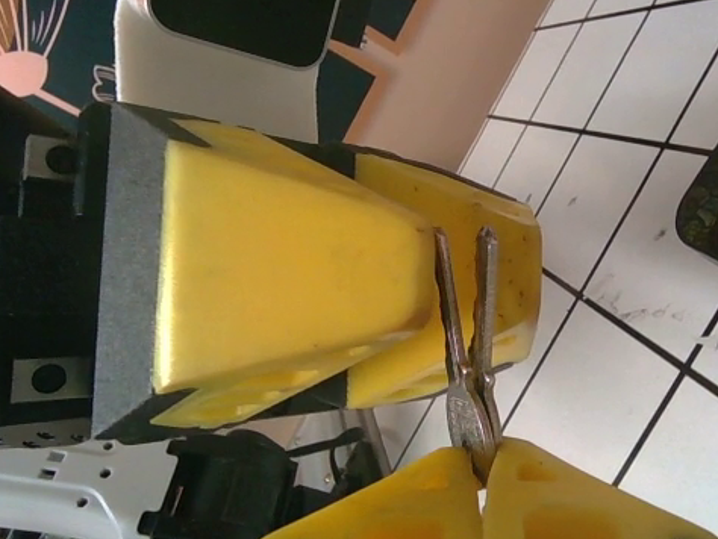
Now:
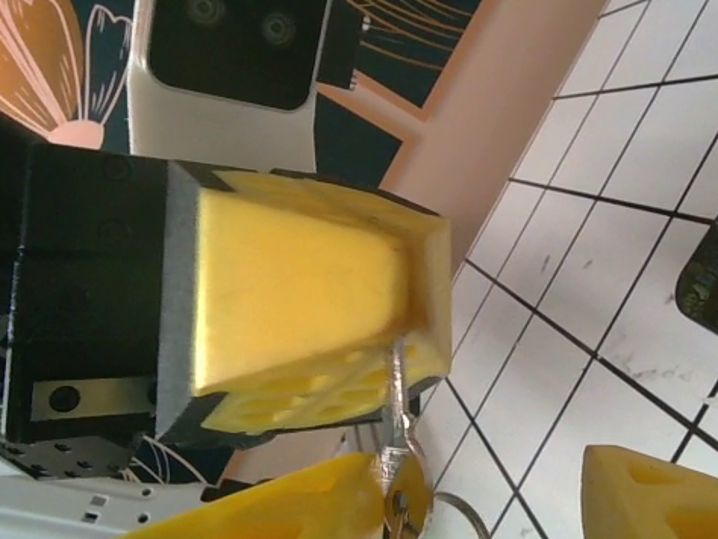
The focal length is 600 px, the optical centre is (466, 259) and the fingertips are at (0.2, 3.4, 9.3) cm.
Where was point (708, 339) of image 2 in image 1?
[705, 274]
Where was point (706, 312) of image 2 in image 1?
[712, 240]
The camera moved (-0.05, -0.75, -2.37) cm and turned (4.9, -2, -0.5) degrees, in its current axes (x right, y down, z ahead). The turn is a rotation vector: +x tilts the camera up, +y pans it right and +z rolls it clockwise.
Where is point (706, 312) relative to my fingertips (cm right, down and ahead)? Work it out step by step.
Same point in image 1: (712, 240)
Lens distortion: small
Without the rotation = (712, 240) rotated by (-4.9, 2, 0.5) degrees = (737, 294)
Shift in x = 737 - 706 = 31 px
Pixels from centre = 737 - 466 = 271 px
Depth = (focal length × move right - pixels from centre × move ahead) / shift = (600 × (-0.05) - 271 × (-2.37)) / 31 = (-30 - (-642.27)) / 31 = 612.27 / 31 = 19.8 cm
Right of the camera = (x - centre x) × depth / focal length = (706 - 466) × 19.8 / 600 = 7.9 cm
Down from the camera = (y - centre y) × depth / focal length = (312 - 259) × 19.8 / 600 = 1.7 cm
Offset = (right, down, depth) - fingertips = (7.9, 1.7, 19.8) - (0.2, 3.4, 9.3) = (7.7, -1.7, 10.5) cm
Between the fingers? no
